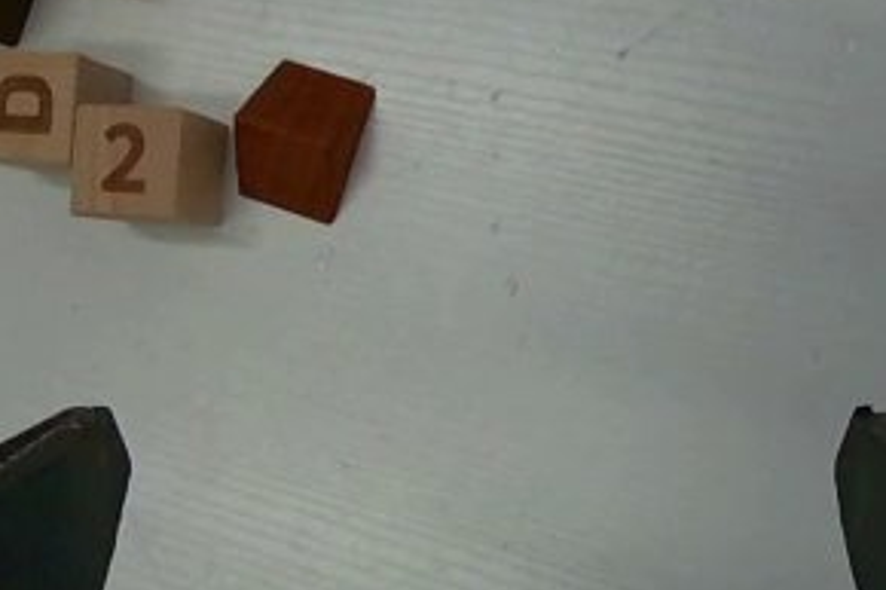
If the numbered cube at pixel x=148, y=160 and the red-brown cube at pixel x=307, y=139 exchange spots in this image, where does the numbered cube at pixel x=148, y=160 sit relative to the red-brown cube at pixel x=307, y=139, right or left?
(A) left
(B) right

B

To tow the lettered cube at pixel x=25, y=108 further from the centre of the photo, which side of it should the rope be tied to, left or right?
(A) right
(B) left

B

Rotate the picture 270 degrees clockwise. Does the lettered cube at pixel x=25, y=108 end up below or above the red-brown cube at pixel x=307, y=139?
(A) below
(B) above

A

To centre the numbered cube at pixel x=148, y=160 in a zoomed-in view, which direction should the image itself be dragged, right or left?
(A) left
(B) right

B

